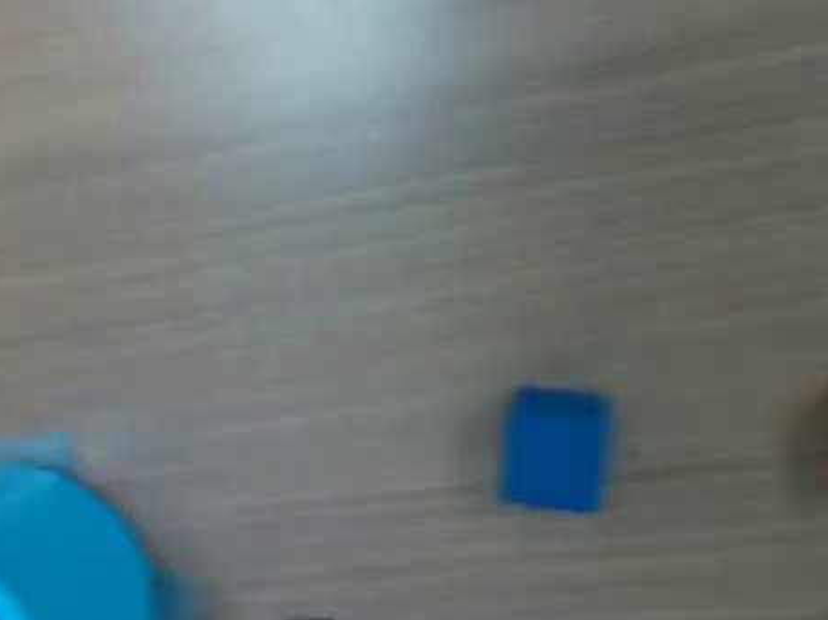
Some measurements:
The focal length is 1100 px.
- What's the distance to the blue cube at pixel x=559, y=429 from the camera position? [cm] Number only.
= 27.7
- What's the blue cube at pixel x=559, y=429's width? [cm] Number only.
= 2.6
